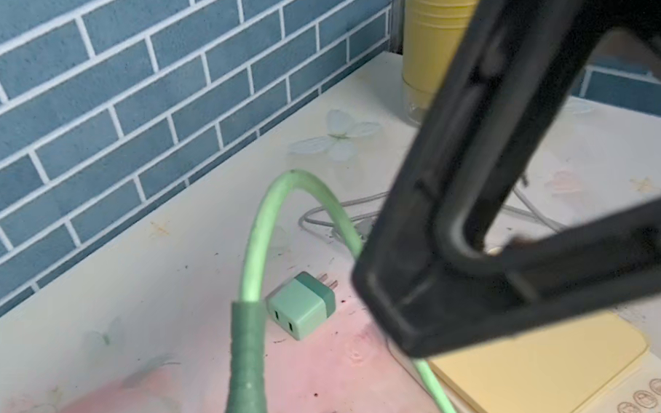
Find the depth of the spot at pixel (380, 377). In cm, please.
38.9 cm.
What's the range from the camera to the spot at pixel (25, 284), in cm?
47.0 cm.
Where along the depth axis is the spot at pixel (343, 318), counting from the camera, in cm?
43.1 cm.
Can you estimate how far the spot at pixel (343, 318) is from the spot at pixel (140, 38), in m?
0.332 m.
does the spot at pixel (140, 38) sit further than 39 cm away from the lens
Yes.
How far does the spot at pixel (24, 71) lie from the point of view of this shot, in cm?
41.4 cm.
